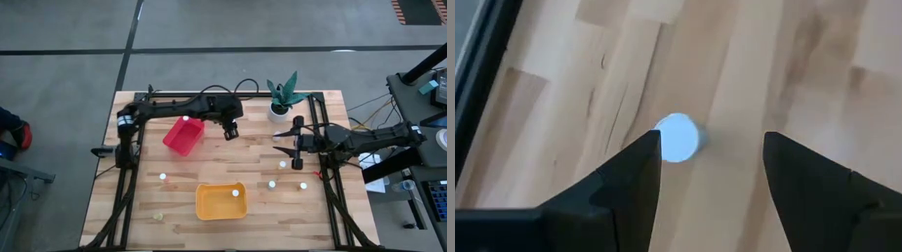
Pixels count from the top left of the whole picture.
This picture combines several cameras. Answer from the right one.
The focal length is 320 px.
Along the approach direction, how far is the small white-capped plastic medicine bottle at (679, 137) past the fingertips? 5.7 centimetres
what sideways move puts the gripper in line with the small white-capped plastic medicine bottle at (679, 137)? left by 1.3 centimetres
